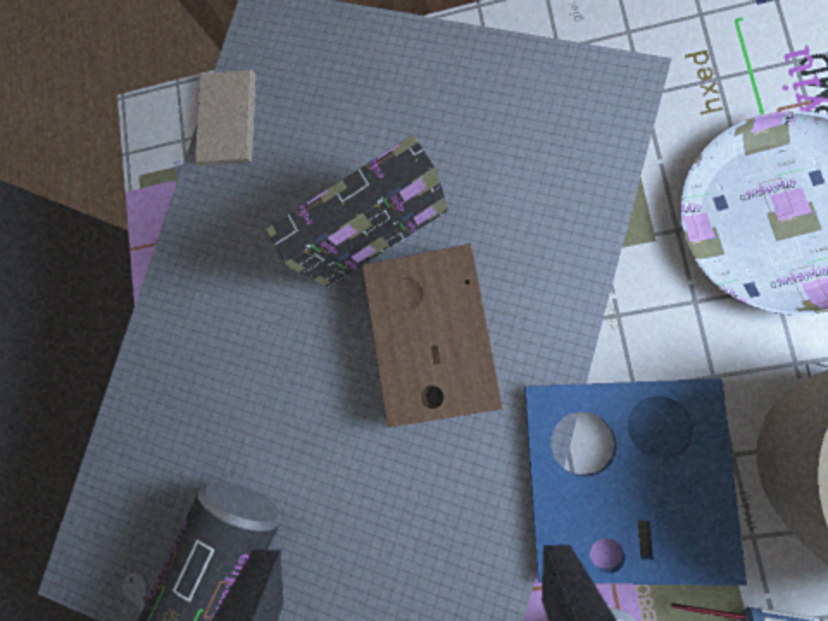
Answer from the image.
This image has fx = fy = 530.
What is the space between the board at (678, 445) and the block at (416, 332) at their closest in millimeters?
18
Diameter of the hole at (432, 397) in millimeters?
18
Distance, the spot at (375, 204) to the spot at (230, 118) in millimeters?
210
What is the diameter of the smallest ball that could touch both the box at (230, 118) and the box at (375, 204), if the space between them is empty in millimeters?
107
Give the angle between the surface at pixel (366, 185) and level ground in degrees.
0
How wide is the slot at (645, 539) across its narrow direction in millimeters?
9
